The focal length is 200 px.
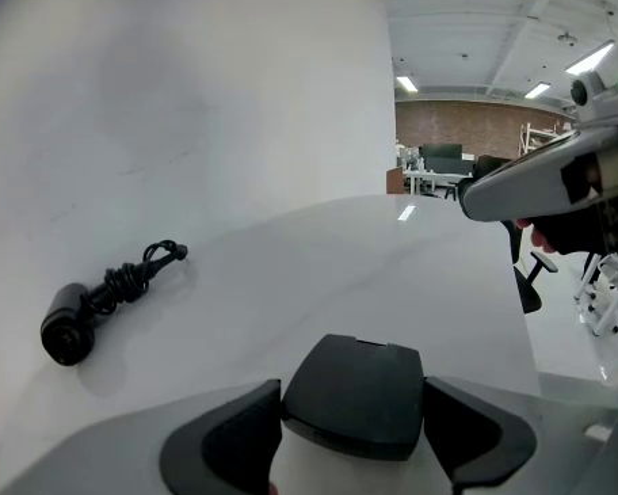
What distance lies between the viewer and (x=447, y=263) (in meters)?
0.208

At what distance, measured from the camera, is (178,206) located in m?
0.384

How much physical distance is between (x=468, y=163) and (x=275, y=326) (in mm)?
3577

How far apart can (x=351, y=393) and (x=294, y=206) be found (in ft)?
1.958

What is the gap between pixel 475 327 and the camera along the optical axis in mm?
122

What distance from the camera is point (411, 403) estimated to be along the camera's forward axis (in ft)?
0.243

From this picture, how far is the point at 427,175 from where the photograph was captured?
2823 mm

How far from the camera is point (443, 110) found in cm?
414.4

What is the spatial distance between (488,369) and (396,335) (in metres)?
0.074

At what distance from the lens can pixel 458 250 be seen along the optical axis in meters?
0.229

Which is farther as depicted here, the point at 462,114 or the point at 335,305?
the point at 462,114

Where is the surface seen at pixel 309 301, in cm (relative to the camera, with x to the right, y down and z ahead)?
(0.0, 5.4, 19.9)

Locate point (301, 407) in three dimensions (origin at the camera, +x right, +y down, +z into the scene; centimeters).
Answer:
(-0.7, 8.2, 8.7)

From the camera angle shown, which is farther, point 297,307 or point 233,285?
point 233,285

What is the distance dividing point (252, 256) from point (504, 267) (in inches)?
13.82

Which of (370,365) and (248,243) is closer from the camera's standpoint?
(370,365)

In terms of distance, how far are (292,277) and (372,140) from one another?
3.573ft

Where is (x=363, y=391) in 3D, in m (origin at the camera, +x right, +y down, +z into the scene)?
(0.026, 0.074, 0.086)

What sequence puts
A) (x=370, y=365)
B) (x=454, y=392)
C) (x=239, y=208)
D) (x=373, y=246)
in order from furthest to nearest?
(x=239, y=208), (x=373, y=246), (x=370, y=365), (x=454, y=392)

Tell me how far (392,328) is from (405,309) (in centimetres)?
2.6

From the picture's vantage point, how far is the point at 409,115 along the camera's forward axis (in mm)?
4676

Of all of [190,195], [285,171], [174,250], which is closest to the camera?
[174,250]

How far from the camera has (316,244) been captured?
0.316m
